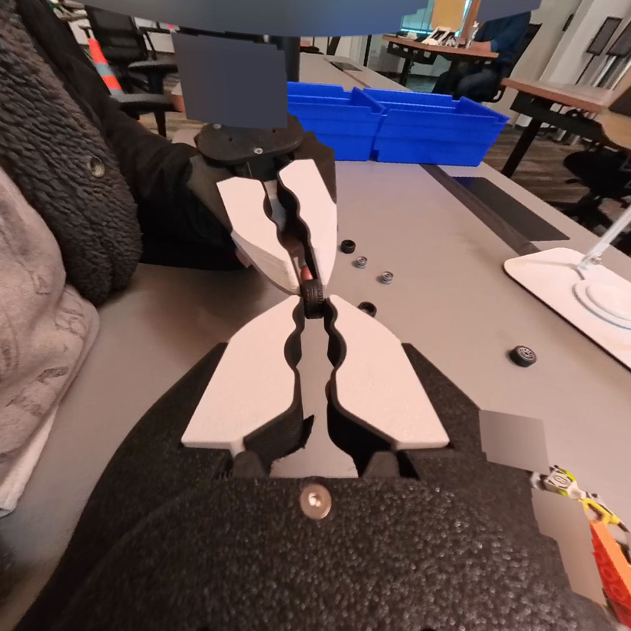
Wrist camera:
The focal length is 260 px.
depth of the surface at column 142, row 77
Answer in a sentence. Looking through the camera, the surface at column 142, row 77 is about 106.6 inches away.
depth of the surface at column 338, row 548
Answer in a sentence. Looking through the camera, the surface at column 338, row 548 is about 1.7 inches away.
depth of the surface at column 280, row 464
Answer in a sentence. Looking through the camera, the surface at column 280, row 464 is about 7.5 inches away.
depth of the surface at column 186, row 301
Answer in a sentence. Looking through the camera, the surface at column 186, row 301 is about 11.2 inches away.
